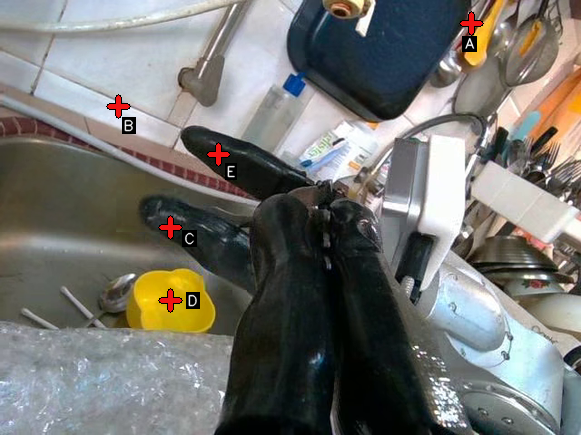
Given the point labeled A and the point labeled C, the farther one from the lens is the point labeled A.
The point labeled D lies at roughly 46.3 centimetres from the camera.
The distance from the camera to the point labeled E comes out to 20.3 centimetres.
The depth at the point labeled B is 49.0 centimetres.
